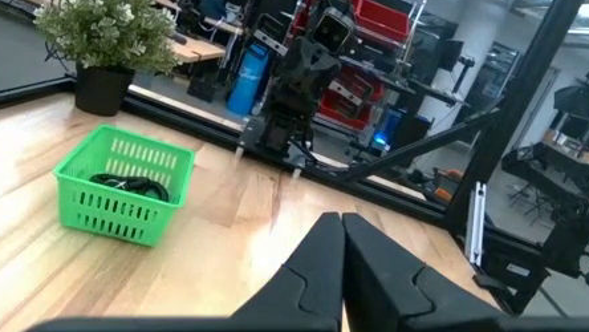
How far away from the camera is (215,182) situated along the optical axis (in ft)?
2.034

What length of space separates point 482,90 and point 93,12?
15.375 ft

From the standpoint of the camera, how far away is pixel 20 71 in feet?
10.133

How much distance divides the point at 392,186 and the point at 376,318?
2.674 ft

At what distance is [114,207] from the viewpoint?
39.0 centimetres

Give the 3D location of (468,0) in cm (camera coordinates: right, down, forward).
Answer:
(195.0, -184.5, 470.7)

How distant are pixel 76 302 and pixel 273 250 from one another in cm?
22.7

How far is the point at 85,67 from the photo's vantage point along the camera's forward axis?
0.639m

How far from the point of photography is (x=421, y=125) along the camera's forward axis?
442.6 centimetres

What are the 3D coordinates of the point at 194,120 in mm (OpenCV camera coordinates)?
(-186, -86, 805)

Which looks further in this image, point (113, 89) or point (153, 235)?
point (113, 89)

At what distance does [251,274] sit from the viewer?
446mm

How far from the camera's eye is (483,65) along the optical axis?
4632 mm

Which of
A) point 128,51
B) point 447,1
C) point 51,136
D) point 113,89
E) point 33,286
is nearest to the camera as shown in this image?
point 33,286

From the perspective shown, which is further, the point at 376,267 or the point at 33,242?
the point at 33,242

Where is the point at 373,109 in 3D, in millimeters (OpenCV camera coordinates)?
(904, -645, 4887)

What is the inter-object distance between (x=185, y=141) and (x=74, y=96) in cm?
19.7

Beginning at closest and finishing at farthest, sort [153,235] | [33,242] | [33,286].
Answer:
1. [33,286]
2. [33,242]
3. [153,235]

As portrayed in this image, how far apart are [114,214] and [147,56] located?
1.063 ft

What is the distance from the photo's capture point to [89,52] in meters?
0.609

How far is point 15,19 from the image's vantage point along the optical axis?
426.2 centimetres

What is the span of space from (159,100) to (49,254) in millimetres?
501

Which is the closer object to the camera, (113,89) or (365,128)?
(113,89)
